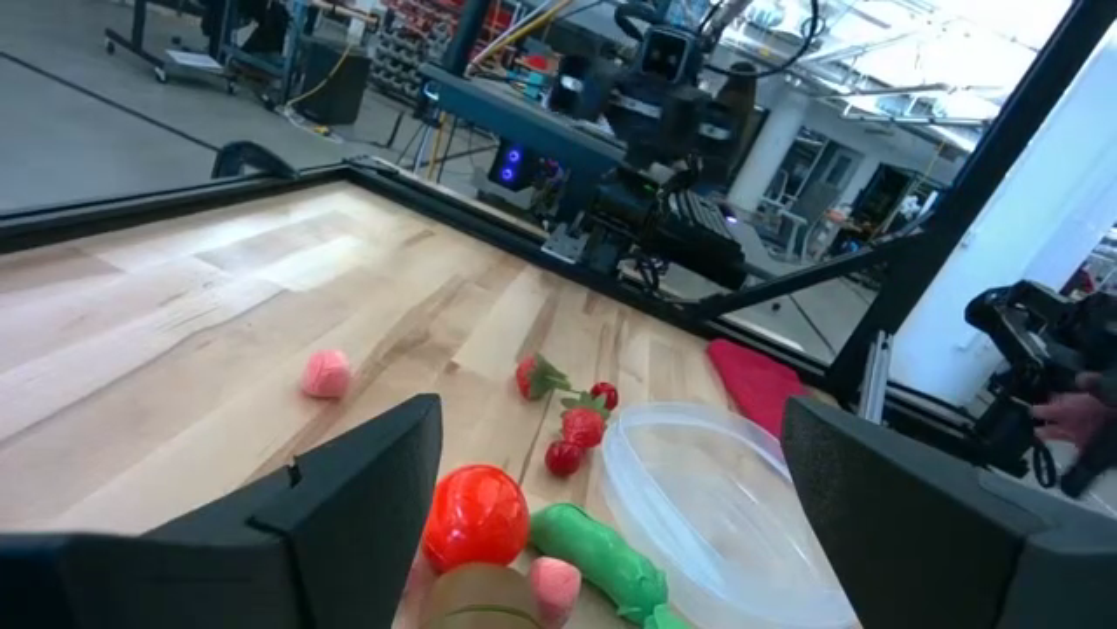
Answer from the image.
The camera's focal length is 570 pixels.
**Suppose the strawberry seen at x=564, y=453 leans over sideways onto the pink ball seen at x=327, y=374. Which side of the strawberry seen at x=564, y=453 should be propped, right or left, camera's view?**
Left

**If a divider is placed between the strawberry seen at x=564, y=453 and the pink ball, on which side of it in the image does the pink ball end up, right or left?**
Left

